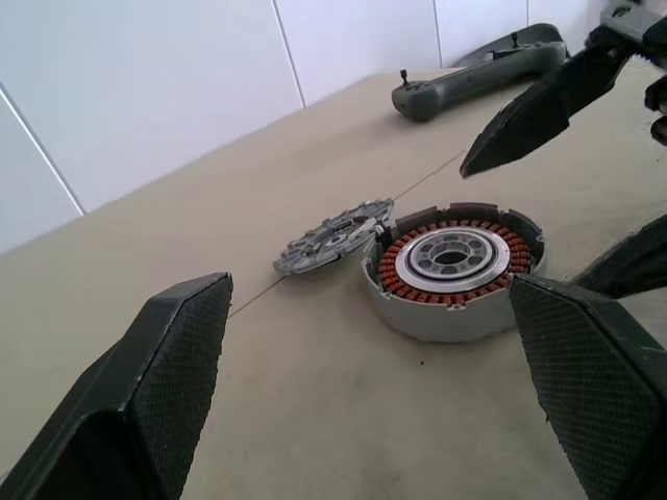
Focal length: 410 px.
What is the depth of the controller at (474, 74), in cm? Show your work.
Actual size ~ 21.2 cm
Edge pixels: (393, 102), (565, 45)
Apparent size = sqrt((565 - 393)**2 + (102 - 45)**2) = 181 px
Distance = focal length * actual size / apparent size = 410 * 21.2 / 181 = 48.0 cm
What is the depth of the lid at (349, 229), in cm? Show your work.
Actual size ~ 8.6 cm
Edge pixels: (276, 270), (393, 205)
Apparent size = sqrt((393 - 276)**2 + (270 - 205)**2) = 134 px
Distance = focal length * actual size / apparent size = 410 * 8.6 / 134 = 26.3 cm
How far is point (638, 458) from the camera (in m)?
0.058
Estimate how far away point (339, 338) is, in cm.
21.5
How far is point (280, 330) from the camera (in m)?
0.231
